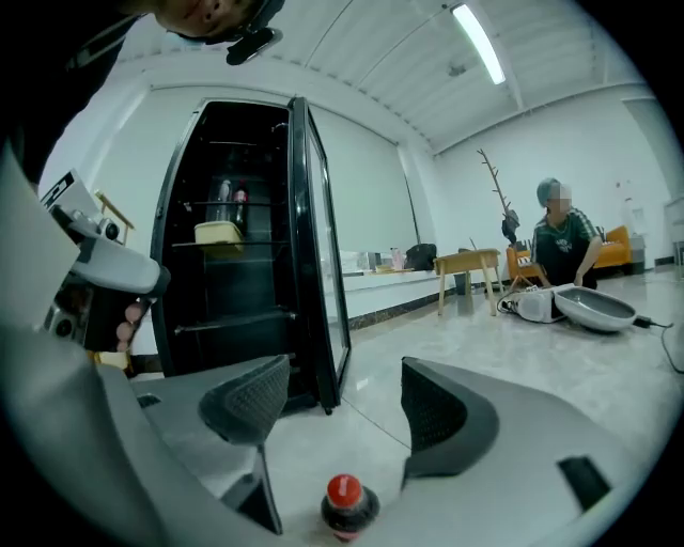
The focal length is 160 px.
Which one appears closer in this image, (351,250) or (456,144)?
(351,250)

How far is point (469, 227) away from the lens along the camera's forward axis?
2.37 meters

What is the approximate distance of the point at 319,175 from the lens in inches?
26.90

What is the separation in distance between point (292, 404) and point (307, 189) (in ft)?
1.87

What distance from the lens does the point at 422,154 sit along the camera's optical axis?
2.33 meters

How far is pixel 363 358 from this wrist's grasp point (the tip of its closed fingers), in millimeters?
679

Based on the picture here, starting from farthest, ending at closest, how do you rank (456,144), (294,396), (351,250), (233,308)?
(456,144)
(351,250)
(233,308)
(294,396)

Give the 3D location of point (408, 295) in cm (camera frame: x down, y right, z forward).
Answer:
(18.8, 67.0, 152.4)

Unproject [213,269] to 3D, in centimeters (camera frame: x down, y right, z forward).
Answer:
(-2.7, -49.4, 52.0)

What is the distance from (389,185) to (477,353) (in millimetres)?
2133

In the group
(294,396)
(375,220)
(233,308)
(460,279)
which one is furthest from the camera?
(460,279)

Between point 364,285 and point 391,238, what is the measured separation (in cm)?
90.8

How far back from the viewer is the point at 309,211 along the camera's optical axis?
379 mm

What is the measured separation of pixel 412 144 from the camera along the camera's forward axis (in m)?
2.15

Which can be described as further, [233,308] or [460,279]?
[460,279]

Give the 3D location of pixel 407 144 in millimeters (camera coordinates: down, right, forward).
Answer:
(-2208, 1105, 2119)

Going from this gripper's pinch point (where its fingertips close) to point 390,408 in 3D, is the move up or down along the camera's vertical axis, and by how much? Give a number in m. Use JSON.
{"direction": "down", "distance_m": 0.302}

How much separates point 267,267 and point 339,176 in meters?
1.34

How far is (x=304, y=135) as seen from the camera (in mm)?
398

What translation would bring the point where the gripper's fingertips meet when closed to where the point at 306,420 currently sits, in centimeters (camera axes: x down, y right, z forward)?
(33.5, -8.8, 23.4)

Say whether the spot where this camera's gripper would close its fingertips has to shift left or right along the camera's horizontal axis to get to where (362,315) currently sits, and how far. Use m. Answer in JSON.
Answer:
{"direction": "right", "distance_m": 0.167}

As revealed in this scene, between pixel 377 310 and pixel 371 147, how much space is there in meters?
2.16

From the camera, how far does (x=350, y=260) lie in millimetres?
1468

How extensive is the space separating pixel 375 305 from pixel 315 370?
3.173 ft

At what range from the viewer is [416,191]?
7.041 ft

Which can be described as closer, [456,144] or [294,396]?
[294,396]

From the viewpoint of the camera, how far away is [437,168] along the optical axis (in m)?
2.66
